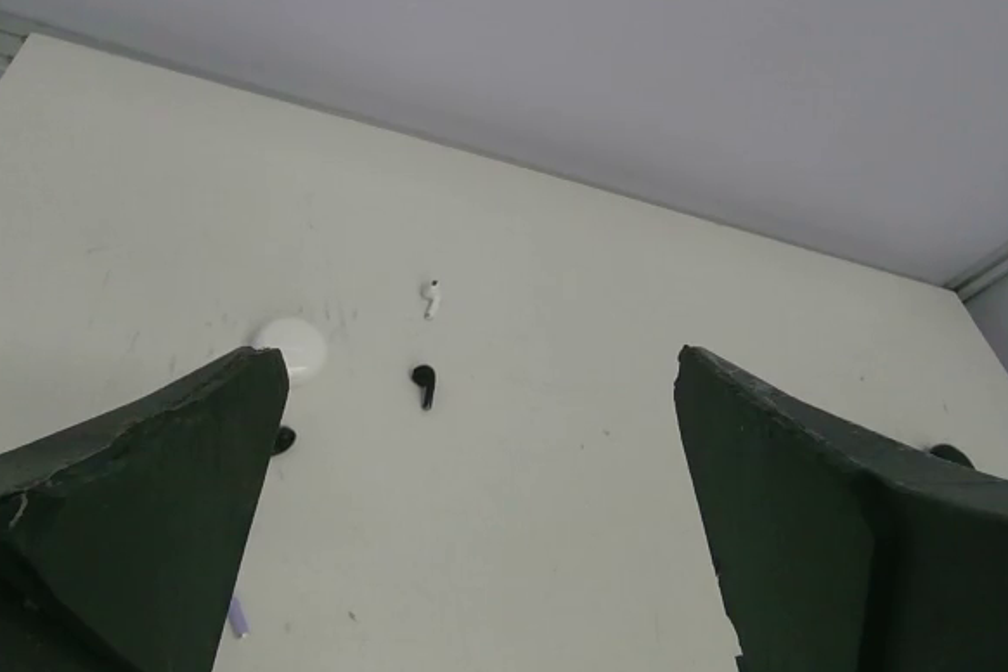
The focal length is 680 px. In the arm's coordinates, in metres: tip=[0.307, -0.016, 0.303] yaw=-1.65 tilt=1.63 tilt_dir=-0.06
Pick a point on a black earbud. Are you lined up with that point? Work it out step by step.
Black earbud: pixel (423, 385)
Where the gripper would land, going straight down: (261, 665)
Offset right in the image ≈ 0.071 m
Offset up in the image ≈ 0.184 m
Image right, in the arm's axes = (cos(yaw), sin(yaw)) = (cos(-1.65), sin(-1.65)) = (-0.079, -0.997)
Image up, in the arm's axes = (-sin(yaw), cos(yaw)) = (0.997, -0.079)
Move = offset right · image right + offset up · image up = 0.071 · (-0.079, -0.997) + 0.184 · (0.997, -0.079) = (0.178, -0.085) m
Target = tip + move = (0.307, -0.016) + (0.178, -0.085) = (0.485, -0.101) m
Distance to move = √(0.178² + (-0.085)²) = 0.197 m
Lined up (within 0.02 m)? 0.197 ≥ 0.02, so no
